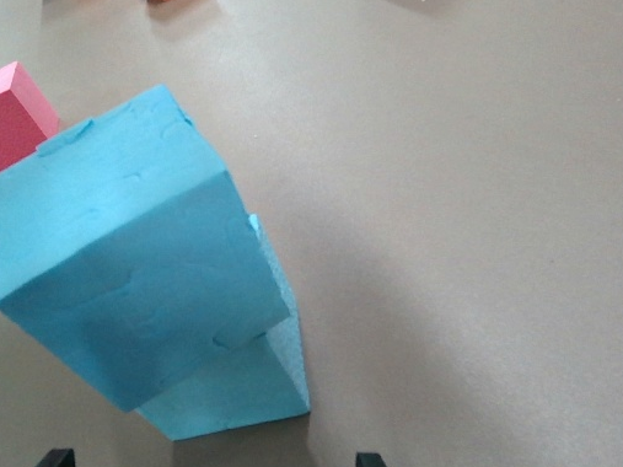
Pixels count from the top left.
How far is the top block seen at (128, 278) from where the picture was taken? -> Close to 11.3cm.
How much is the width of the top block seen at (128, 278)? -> The top block seen at (128, 278): about 5.9cm.
